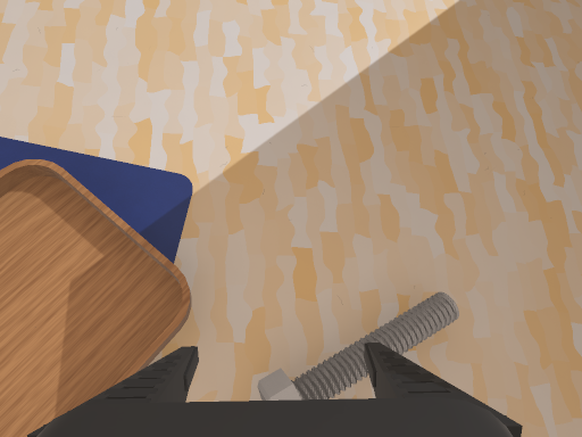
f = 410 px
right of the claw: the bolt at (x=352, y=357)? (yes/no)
Yes.
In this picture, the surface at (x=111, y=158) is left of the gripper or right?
My answer: left.
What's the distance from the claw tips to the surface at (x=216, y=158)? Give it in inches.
Approximately 7.0 in.
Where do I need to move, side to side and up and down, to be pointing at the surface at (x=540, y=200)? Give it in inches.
You'd go 7.7 in to the right and 0.3 in up.
